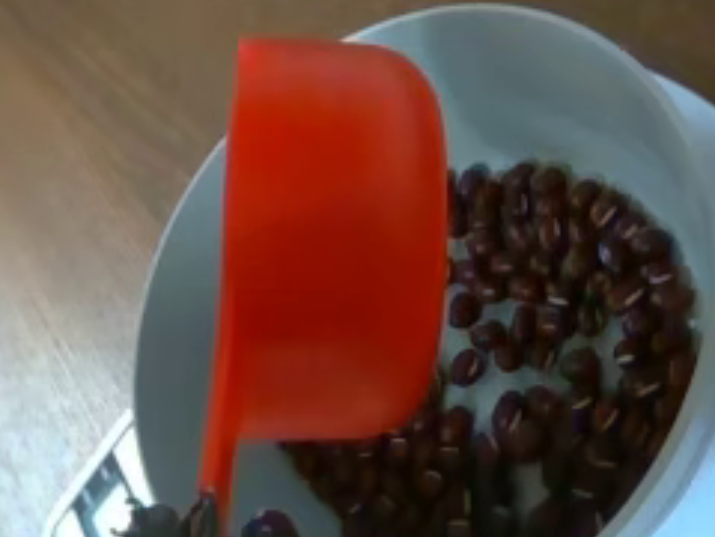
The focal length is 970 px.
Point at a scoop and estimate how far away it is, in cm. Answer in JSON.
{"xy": [335, 264], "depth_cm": 11.4}
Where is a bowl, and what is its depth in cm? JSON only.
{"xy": [546, 96], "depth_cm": 19.1}
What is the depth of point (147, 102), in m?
0.396
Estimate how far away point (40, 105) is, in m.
0.450
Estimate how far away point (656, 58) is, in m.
0.256
